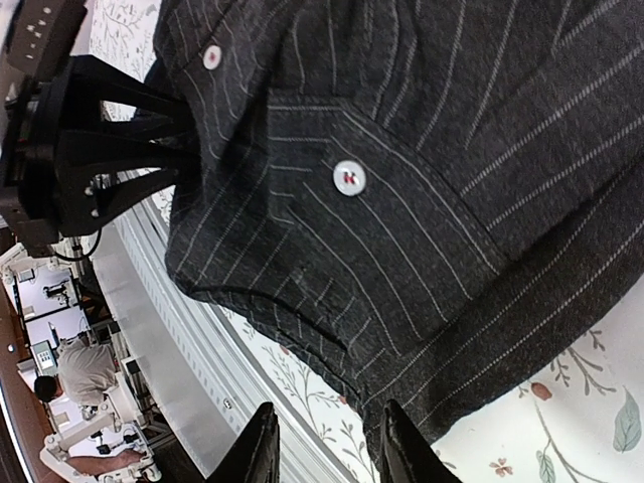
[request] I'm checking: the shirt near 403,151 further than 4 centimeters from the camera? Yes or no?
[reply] Yes.
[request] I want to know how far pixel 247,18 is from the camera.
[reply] 11.0 centimeters.
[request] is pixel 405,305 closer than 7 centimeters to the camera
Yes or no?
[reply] No.
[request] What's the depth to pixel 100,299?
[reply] 315.3 centimeters.
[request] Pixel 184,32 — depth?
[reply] 15.1 centimeters.
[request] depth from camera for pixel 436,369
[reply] 10.1 centimeters.
